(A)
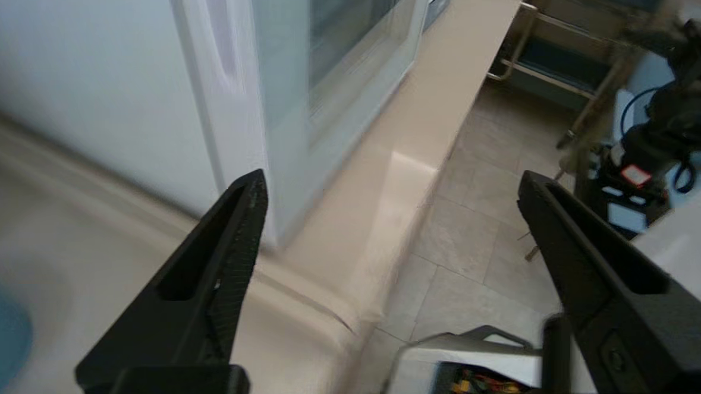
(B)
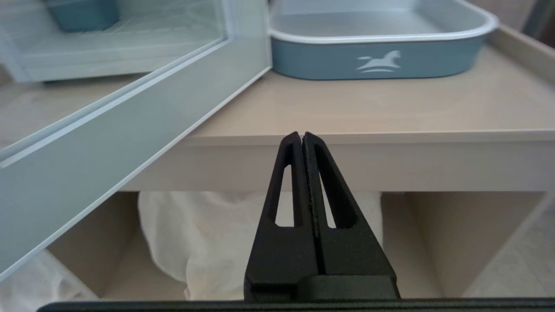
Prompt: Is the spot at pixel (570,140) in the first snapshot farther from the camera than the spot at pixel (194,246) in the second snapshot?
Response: Yes

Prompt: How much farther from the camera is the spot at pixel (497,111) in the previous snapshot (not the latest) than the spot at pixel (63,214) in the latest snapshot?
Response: 1.994 m

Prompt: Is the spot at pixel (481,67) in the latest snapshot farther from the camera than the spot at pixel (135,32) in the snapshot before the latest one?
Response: Yes

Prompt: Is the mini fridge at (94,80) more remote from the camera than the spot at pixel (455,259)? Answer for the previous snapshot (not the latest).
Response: No

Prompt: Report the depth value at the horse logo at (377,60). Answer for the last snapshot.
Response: 0.377 m

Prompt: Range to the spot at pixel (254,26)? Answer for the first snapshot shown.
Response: 0.200 m

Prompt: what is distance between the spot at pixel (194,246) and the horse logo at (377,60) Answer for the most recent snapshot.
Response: 0.525 m

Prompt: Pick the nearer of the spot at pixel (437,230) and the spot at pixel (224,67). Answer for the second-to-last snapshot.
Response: The spot at pixel (224,67)

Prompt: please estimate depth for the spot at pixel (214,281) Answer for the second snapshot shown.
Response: 0.644 m

